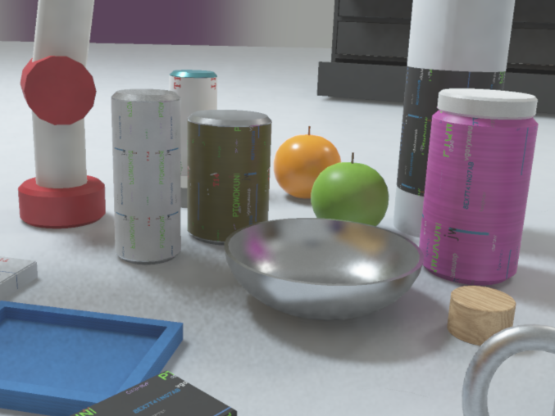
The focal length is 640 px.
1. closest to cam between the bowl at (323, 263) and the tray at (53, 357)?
tray
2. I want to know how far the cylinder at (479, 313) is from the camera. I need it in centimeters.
39.7
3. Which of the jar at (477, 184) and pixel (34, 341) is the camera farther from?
jar at (477, 184)
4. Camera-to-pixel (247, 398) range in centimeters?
33.6
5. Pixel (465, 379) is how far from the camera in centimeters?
25.7
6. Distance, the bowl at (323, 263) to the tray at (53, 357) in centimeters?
21.7
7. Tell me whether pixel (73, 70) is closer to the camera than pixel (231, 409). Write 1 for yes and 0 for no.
0
